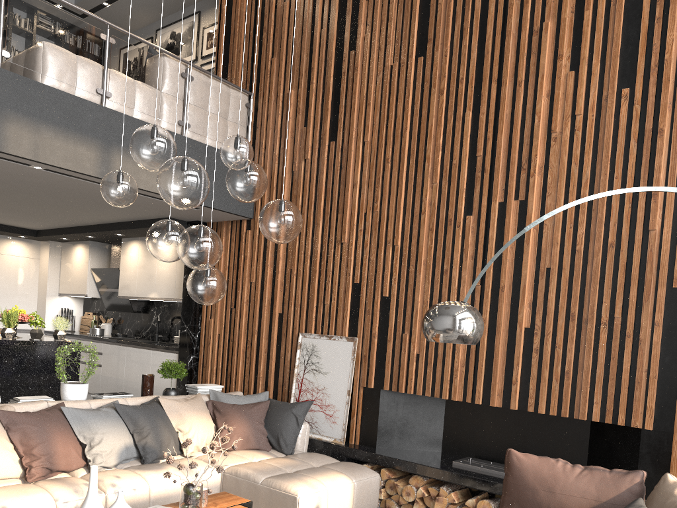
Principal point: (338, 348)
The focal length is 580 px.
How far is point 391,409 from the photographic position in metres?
5.28

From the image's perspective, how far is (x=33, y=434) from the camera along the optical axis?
3878 millimetres

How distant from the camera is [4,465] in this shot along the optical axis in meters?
3.72

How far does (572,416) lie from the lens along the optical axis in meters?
4.21

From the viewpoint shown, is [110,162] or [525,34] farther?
[110,162]

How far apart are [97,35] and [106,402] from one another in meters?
3.09

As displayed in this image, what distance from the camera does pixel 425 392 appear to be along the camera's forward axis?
4957 mm

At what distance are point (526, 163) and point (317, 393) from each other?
2739mm

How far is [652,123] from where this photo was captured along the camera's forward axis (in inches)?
154

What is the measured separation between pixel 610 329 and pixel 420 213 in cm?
186

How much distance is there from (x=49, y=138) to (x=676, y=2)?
15.1 feet

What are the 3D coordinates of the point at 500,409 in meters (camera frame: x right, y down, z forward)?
(1.40, 0.53, 5.01)

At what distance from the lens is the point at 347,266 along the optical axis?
5.50 metres

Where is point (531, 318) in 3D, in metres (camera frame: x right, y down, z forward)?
(1.47, -0.23, 4.40)

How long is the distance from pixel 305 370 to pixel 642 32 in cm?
382

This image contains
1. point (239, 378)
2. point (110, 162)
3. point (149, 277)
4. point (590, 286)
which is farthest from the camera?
point (149, 277)

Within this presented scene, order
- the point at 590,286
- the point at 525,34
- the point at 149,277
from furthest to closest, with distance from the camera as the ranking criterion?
the point at 149,277 → the point at 525,34 → the point at 590,286

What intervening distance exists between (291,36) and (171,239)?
3.90 meters

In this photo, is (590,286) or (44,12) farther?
(44,12)

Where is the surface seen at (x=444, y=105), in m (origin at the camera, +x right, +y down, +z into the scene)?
(0.90, -2.05, 4.89)

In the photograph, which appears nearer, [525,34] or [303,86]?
[525,34]

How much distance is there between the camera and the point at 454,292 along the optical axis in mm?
4774

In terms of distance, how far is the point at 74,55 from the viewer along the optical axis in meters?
4.74
